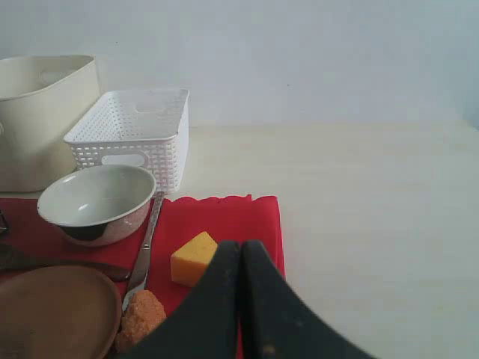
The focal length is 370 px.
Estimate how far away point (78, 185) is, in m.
0.464
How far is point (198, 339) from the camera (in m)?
0.066
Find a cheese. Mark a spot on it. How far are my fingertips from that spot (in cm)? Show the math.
Where the fingertips would meet: pixel (242, 268), depth ≈ 12.0 cm
Cheese: pixel (193, 258), depth ≈ 34.1 cm
Ahead = object depth - fingertip depth = 34.1 - 12.0 = 22.1 cm
Right of the fingertips ≈ -4.3 cm
Down from the fingertips ≈ 5.3 cm
Distance = √(ahead² + right² + down²) = √(22.1² + (-4.3)² + 5.3²) = 23.1 cm
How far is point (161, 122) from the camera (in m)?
0.673
